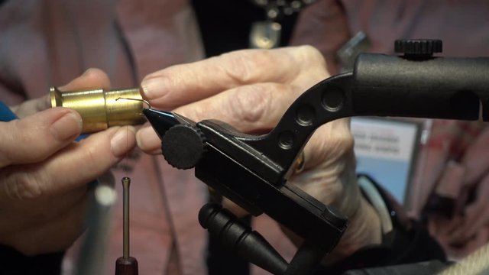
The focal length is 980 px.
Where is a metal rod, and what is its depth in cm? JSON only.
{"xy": [125, 216], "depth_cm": 49.6}
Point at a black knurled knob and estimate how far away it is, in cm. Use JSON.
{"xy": [418, 46], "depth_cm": 37.3}
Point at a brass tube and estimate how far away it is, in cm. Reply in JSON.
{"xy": [102, 107], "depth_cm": 47.2}
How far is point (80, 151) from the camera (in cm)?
47.7
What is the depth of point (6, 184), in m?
0.482
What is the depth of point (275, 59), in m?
0.536
